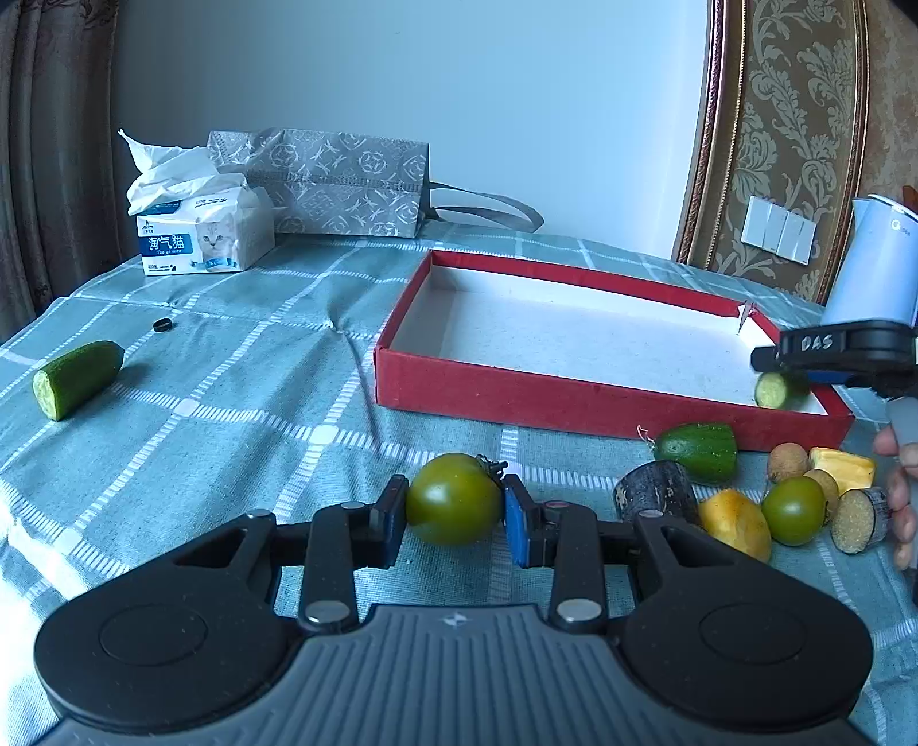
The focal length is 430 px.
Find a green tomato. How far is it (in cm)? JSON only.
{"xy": [454, 503], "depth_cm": 12.6}
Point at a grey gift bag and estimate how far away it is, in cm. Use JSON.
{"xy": [326, 182], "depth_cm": 45.5}
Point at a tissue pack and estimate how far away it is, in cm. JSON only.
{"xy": [221, 231], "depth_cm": 34.9}
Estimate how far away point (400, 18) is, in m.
0.55
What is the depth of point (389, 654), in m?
0.05
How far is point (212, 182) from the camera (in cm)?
34.5
